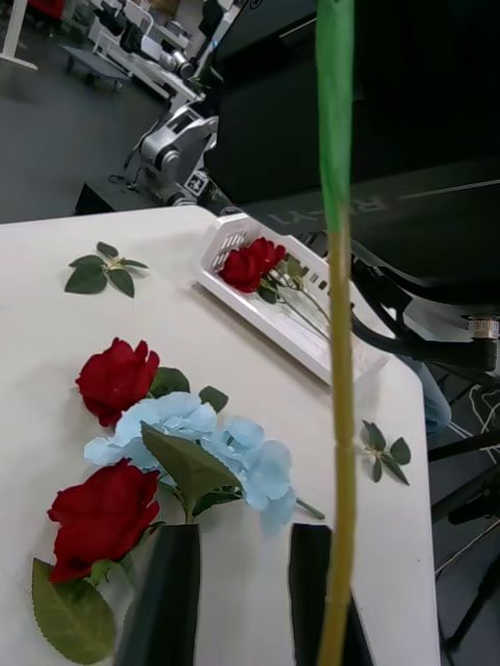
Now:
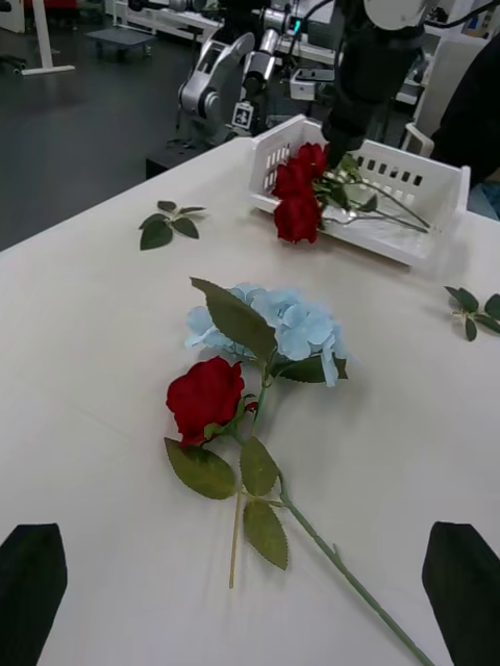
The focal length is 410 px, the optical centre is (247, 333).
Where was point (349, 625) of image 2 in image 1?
out of view
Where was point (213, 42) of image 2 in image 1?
[188, 109]
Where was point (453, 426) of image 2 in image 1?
[356, 581]
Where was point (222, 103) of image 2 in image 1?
[179, 164]
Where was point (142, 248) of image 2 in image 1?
[67, 289]
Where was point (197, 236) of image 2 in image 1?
[132, 295]
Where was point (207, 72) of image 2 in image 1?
[175, 132]
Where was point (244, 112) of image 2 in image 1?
[198, 181]
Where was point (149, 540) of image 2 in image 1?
out of view
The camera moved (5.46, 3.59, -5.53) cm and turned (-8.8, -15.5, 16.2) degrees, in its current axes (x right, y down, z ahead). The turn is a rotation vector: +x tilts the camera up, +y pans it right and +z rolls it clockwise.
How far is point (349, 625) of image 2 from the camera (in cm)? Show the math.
In image 1: out of view, so can't triangulate
Depth by eye ≈ 30.2 cm
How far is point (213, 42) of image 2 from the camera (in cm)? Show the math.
In image 1: (188, 109)
Lens distortion: too large to triangulate
Depth by eye ≈ 194.8 cm
